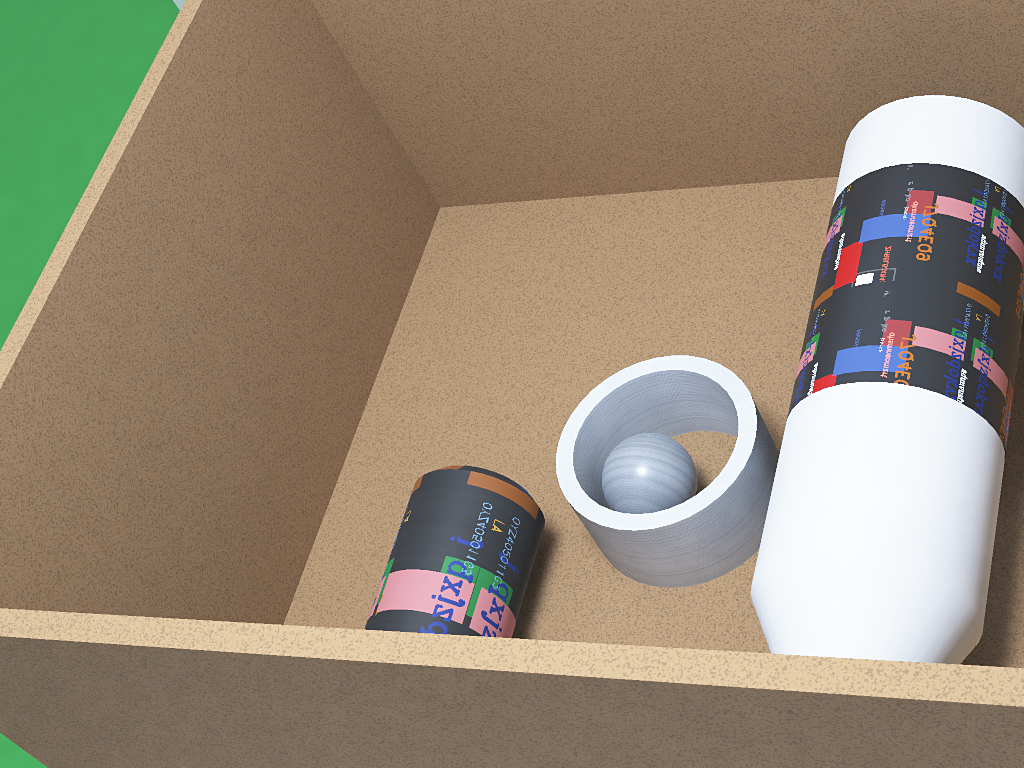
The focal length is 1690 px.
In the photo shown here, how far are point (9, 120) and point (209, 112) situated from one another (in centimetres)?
219.3

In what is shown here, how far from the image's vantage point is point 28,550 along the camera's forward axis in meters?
0.667

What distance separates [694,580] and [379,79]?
323 millimetres

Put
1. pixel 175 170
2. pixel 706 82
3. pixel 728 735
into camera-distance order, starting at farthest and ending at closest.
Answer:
pixel 706 82
pixel 175 170
pixel 728 735

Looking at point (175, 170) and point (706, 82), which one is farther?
point (706, 82)

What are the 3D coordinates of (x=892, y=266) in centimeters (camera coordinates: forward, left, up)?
(68.6, -15.5, 4.8)

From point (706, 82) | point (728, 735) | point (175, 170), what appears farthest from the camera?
point (706, 82)

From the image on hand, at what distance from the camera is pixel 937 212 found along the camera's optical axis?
697 millimetres

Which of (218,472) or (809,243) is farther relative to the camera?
(809,243)

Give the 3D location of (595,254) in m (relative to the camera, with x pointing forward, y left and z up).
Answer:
(0.887, -0.044, 0.068)

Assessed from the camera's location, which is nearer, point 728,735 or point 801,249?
point 728,735

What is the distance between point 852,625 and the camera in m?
0.609

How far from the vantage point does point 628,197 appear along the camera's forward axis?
0.903 metres

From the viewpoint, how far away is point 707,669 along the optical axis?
45.6 centimetres

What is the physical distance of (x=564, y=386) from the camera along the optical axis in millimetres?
839

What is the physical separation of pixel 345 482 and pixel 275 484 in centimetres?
5.3

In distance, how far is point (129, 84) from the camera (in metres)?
2.745

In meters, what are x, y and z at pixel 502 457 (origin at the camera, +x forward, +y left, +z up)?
(0.827, 0.005, -0.036)

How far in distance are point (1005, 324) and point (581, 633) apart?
0.225 m

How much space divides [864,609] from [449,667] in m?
0.187

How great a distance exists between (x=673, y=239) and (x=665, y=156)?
0.143ft

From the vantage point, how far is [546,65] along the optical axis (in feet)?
2.759

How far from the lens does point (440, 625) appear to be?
70.6cm
